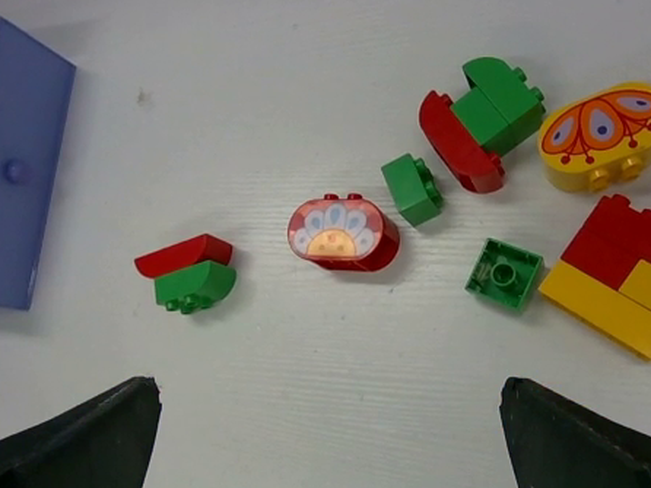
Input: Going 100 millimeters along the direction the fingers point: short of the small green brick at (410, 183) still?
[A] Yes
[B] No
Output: [A]
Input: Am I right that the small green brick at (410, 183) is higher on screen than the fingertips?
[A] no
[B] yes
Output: [B]
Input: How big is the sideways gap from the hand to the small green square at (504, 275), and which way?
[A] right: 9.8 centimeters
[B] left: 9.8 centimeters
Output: [A]
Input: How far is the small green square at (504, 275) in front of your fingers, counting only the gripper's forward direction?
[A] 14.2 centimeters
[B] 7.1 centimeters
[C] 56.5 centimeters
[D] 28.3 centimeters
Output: [A]
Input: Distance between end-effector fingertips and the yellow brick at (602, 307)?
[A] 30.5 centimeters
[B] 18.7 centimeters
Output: [B]
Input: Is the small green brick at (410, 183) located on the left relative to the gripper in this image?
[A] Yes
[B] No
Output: [B]
